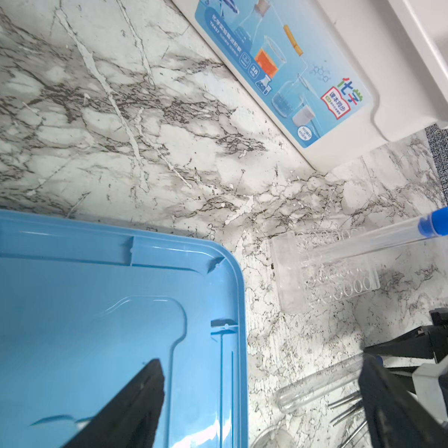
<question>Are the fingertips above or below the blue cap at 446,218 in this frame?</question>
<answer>below</answer>
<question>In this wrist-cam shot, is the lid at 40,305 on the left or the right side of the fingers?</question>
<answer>left</answer>
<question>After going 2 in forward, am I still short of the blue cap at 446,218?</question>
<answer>yes</answer>
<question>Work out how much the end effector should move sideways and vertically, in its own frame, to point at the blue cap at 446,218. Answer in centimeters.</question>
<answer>right: 11.2 and up: 2.6</answer>
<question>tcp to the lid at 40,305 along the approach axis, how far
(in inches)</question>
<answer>2.3</answer>
